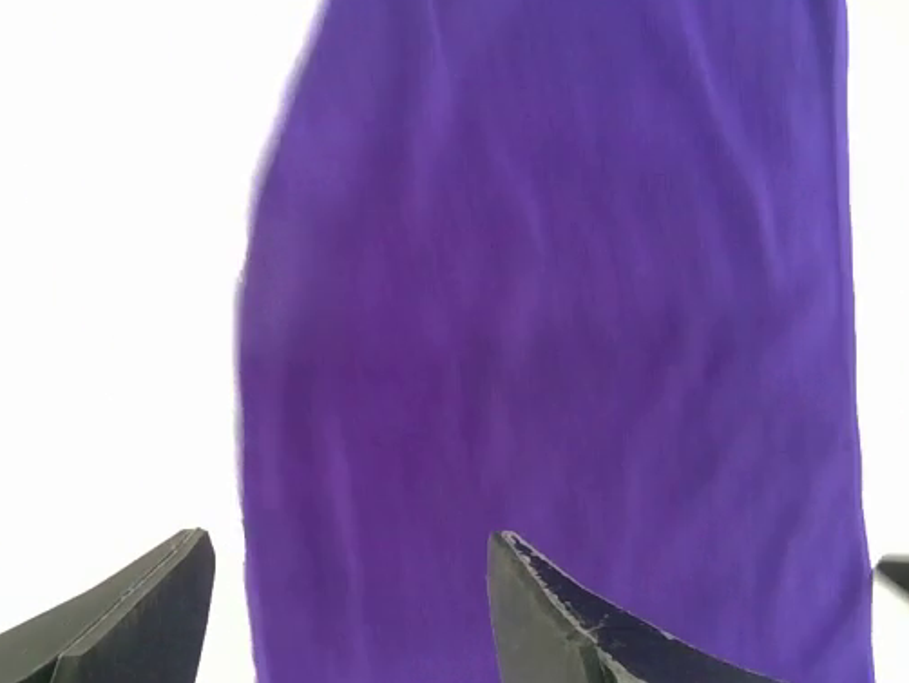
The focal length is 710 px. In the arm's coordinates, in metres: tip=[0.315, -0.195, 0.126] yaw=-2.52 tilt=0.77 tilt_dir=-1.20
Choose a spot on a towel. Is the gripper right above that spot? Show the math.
Towel: at (556, 350)
Spot straight below the gripper: (285, 462)
Offset right in the image ≈ 0.106 m
Offset up in the image ≈ 0.042 m
Image right, in the arm's axes = (cos(yaw), sin(yaw)) = (cos(-2.52), sin(-2.52)) = (-0.813, -0.582)
Image up, in the arm's axes = (-sin(yaw), cos(yaw)) = (0.582, -0.813)
Move = offset right × image right + offset up × image up = 0.106 × (-0.813, -0.582) + 0.042 × (0.582, -0.813) = (-0.062, -0.096) m
Goal = tip + move = (0.315, -0.195) + (-0.062, -0.096) = (0.253, -0.291) m
Length of the move = √((-0.062)² + (-0.096)²) = 0.114 m
Lined up (within 0.02 m)? 0.114 ≥ 0.02, so no
